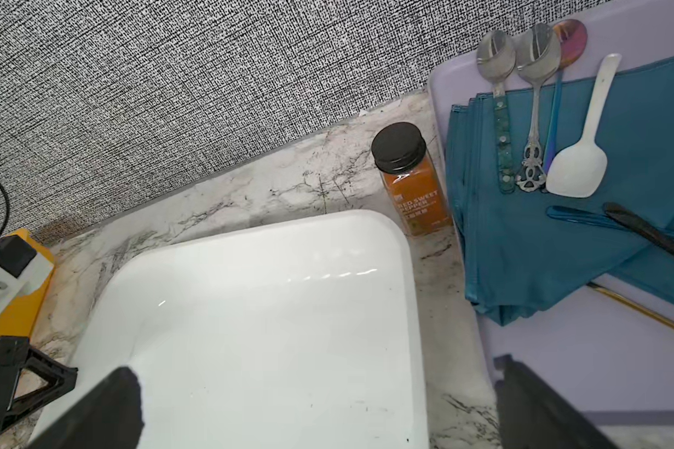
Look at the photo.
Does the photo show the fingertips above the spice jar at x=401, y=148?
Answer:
No
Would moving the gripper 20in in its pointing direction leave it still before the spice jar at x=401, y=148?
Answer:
No
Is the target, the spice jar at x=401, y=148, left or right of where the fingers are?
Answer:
Right
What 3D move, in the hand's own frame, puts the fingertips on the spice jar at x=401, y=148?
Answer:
2.6in to the right, 0.9in down, 8.6in forward
